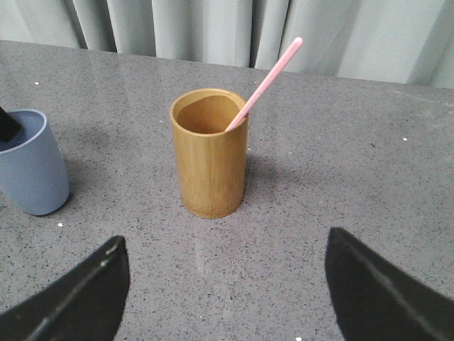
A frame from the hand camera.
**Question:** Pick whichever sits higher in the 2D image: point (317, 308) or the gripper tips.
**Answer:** The gripper tips.

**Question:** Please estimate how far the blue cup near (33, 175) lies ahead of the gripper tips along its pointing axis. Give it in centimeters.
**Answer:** 23 centimeters.

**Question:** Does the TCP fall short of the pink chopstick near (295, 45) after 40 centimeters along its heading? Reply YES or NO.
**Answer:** NO.

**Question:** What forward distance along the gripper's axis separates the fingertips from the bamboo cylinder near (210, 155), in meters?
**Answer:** 0.22 meters.

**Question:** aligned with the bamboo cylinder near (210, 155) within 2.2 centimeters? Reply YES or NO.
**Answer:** NO.

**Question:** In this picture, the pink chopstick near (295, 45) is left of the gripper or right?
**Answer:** Right.

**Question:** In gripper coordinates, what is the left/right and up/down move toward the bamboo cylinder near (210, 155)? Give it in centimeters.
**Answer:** 2 centimeters left, 4 centimeters down.

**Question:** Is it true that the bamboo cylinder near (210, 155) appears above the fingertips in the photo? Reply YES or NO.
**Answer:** YES.

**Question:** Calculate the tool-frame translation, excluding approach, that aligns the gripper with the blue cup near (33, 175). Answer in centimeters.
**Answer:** 20 centimeters left, 7 centimeters down.

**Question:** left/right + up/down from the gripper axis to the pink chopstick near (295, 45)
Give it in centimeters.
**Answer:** 5 centimeters right, 6 centimeters up.

